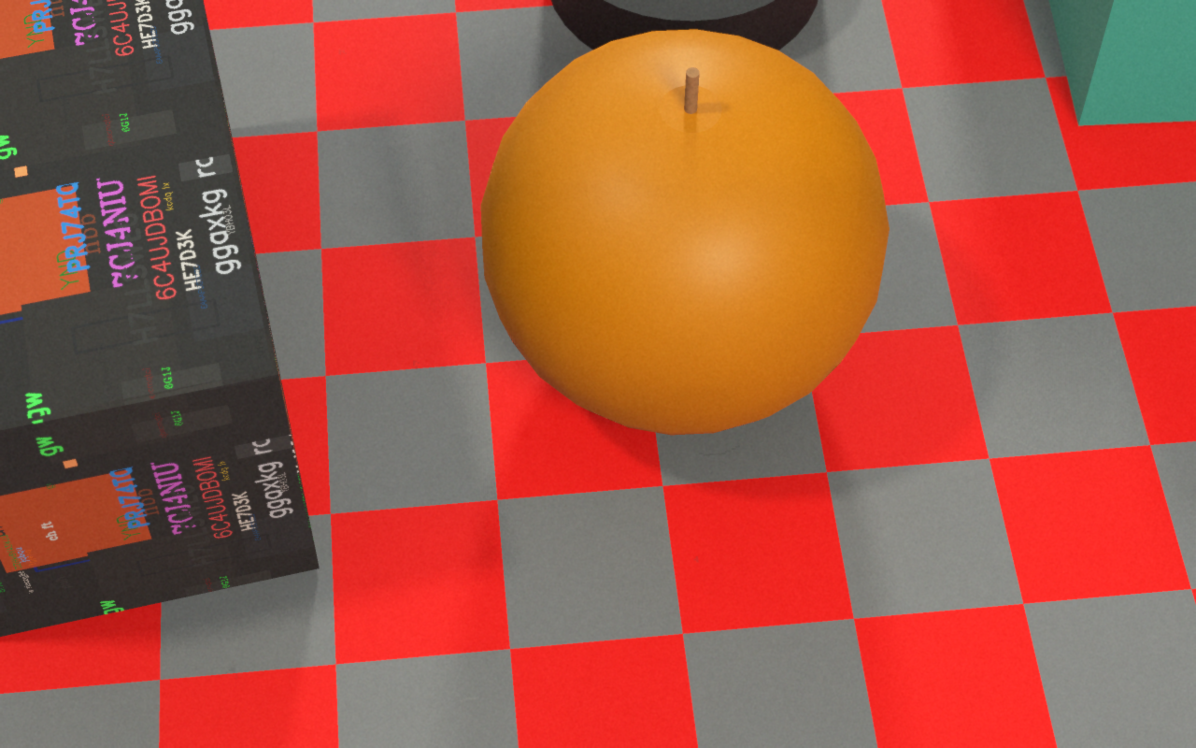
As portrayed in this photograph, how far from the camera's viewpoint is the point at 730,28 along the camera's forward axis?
0.51 meters

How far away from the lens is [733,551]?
444 millimetres

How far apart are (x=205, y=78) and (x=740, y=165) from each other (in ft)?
0.34

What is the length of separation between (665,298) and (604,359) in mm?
19

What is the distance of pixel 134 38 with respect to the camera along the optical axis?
0.43 m

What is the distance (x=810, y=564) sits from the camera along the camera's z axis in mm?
442

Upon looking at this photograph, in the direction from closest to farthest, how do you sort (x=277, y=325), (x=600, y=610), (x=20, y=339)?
(x=20, y=339) → (x=600, y=610) → (x=277, y=325)

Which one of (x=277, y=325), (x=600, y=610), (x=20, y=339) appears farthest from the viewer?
(x=277, y=325)

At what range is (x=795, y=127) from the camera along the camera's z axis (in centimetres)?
41.3

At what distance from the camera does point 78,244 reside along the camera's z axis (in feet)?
1.30

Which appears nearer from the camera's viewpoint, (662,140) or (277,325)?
(662,140)

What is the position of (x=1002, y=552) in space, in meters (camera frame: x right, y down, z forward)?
(0.083, 0.036, 0.444)

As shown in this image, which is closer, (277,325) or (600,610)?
(600,610)

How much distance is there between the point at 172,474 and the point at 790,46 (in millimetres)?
199

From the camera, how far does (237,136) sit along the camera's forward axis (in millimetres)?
506

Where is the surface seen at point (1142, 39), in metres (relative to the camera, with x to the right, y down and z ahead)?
(0.121, -0.074, 0.484)

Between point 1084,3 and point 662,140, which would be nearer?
point 662,140

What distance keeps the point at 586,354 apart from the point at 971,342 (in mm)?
101

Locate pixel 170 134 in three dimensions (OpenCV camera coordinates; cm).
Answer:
(-8.1, -4.5, 41.2)

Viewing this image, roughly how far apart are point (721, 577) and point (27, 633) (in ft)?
0.46

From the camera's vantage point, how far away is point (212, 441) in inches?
15.53

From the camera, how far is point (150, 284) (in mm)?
392

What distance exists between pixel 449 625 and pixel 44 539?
0.267 feet
